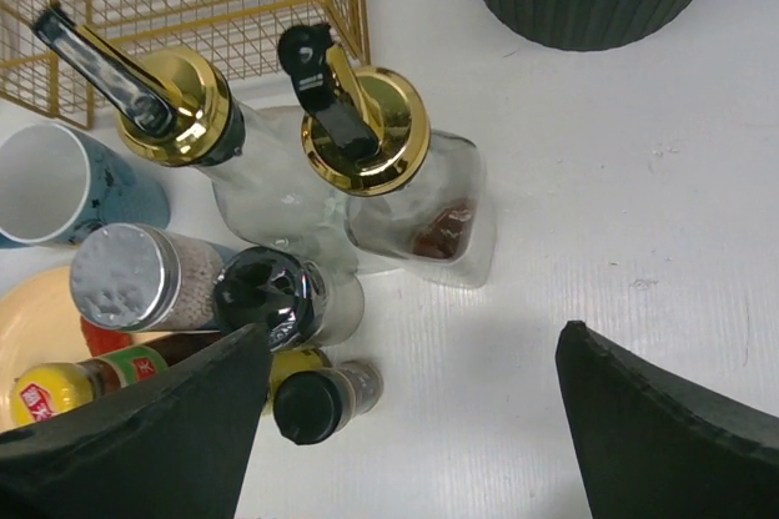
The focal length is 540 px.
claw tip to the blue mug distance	37 cm
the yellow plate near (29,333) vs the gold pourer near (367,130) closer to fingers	the gold pourer
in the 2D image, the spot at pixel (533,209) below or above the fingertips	above
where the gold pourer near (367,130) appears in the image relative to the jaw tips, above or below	above
